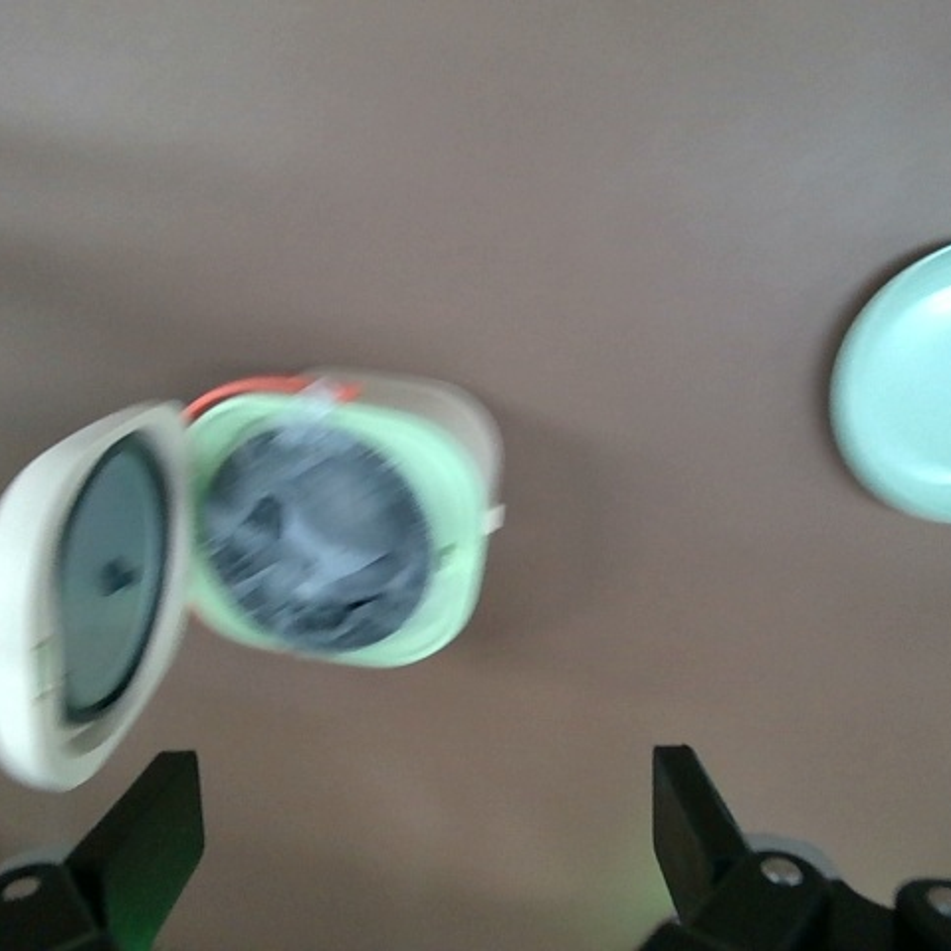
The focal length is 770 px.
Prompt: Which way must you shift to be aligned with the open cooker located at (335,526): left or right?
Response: left

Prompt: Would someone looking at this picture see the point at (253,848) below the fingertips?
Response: yes

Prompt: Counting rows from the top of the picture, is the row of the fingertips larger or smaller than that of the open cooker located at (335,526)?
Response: larger

